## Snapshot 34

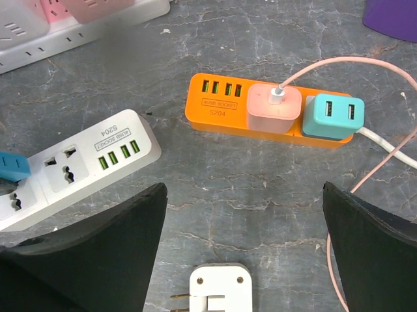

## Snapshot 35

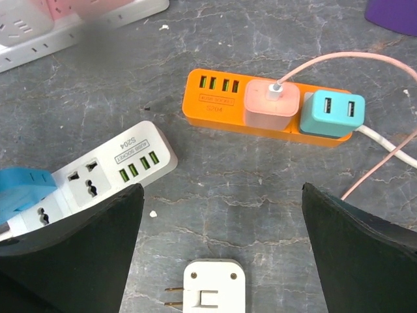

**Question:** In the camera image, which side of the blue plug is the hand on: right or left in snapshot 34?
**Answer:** Left

